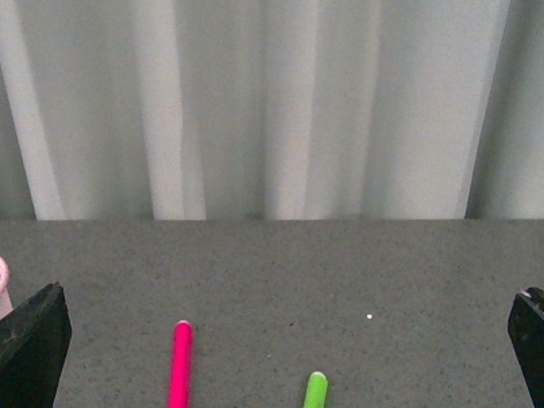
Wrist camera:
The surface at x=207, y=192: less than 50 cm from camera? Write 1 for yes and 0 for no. 0
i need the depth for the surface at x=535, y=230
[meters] About 0.636 m
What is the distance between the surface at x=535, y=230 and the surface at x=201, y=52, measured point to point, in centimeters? About 42.8 cm
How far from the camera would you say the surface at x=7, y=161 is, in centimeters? About 64.9 cm
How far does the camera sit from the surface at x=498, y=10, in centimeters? About 52.4 cm
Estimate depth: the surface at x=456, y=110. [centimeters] About 58.8 cm
